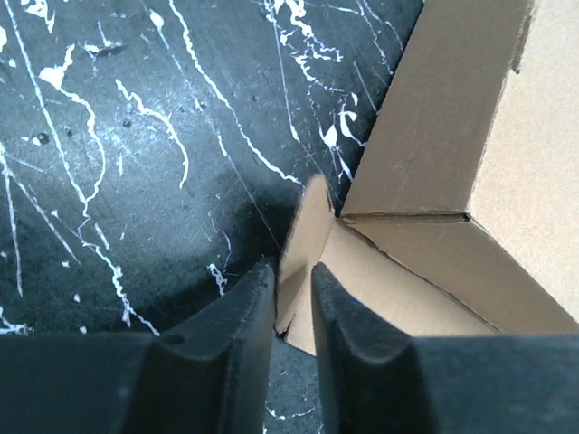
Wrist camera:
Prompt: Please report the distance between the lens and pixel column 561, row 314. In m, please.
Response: 0.170 m.

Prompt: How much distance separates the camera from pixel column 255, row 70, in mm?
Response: 156 mm.

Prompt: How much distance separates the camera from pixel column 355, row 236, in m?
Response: 0.184 m.

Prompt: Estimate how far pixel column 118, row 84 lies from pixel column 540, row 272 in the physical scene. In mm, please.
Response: 171 mm.

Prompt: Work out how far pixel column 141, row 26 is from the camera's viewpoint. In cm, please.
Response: 13.3 cm.

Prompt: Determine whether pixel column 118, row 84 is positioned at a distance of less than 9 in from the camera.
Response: Yes.

